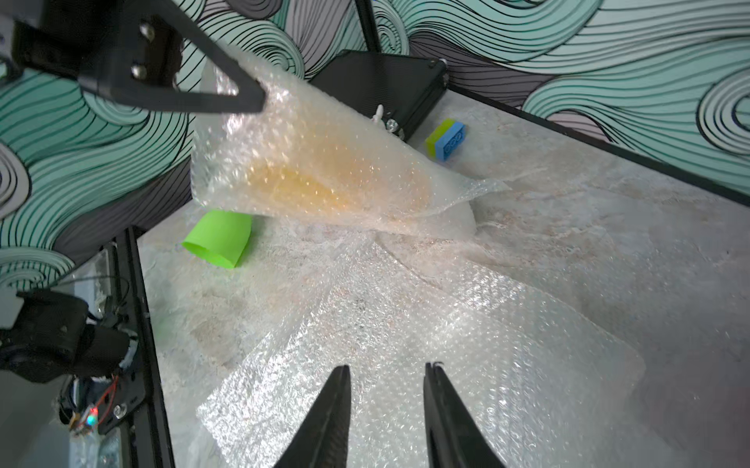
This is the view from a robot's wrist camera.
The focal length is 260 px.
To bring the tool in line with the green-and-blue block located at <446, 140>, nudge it right.
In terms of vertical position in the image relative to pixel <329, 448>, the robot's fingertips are further up.
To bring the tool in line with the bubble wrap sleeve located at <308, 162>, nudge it left.
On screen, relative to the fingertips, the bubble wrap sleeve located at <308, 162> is higher.
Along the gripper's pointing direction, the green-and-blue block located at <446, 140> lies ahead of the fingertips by 0.43 m.
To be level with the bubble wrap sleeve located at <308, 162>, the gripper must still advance 0.14 m.
